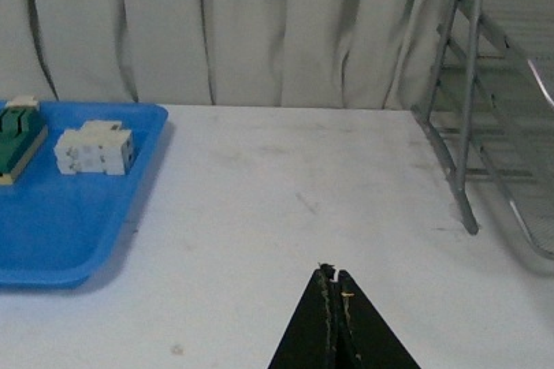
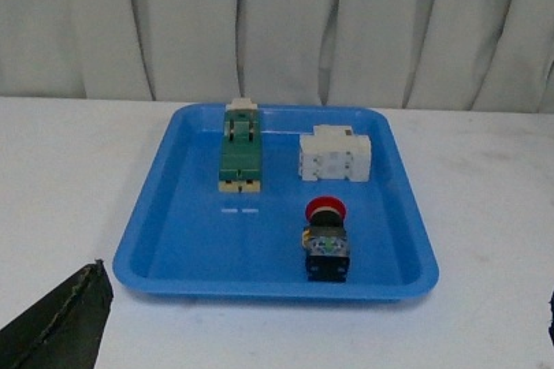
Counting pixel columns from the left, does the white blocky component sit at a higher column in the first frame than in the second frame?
No
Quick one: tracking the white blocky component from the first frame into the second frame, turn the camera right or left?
Right
